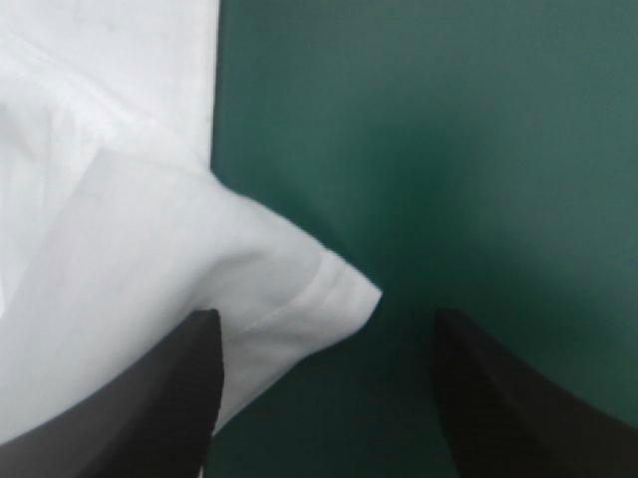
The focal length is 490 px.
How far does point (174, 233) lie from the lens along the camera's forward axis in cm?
11.4

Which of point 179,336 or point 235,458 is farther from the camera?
point 235,458

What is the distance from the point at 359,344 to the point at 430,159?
55 millimetres

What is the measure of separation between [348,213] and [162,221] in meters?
0.05

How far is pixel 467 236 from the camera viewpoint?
0.13m

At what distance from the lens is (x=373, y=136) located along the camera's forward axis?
132mm

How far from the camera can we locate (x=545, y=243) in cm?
12.6

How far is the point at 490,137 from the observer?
126 mm

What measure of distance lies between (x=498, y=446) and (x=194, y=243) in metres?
0.07

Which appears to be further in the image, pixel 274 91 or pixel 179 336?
pixel 274 91

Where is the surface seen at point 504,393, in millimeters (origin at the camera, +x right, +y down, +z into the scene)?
(30, 29, 81)

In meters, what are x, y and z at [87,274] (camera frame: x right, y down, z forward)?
(-0.054, 0.014, 0.116)

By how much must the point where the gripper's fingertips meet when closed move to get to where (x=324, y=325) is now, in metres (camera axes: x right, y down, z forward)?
(0.000, -0.002, 0.012)

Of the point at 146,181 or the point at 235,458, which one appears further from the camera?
the point at 235,458

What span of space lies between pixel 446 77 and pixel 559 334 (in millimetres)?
72

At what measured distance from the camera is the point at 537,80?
12.2cm

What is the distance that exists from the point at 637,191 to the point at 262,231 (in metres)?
0.09

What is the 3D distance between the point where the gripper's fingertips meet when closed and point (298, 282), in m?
0.02

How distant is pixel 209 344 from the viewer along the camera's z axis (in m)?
0.11

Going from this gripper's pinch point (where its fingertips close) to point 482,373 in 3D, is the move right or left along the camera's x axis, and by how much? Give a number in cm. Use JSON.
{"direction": "right", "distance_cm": 2.8}

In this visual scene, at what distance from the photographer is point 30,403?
118mm

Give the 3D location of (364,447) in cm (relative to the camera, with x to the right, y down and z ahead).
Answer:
(1.3, 6.7, 14.2)

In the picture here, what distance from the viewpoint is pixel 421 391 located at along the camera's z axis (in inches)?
5.41

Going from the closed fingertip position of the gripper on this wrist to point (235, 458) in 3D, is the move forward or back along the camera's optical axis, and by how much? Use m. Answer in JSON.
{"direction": "forward", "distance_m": 0.028}

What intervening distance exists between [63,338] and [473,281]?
0.10 m
